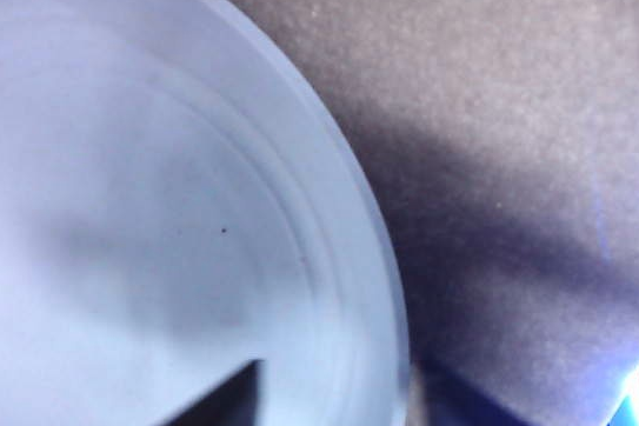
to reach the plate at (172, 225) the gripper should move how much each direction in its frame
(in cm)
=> Left: 4.8 centimetres / up: 2.9 centimetres / forward: 3.9 centimetres.
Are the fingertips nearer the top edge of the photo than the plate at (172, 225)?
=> No.
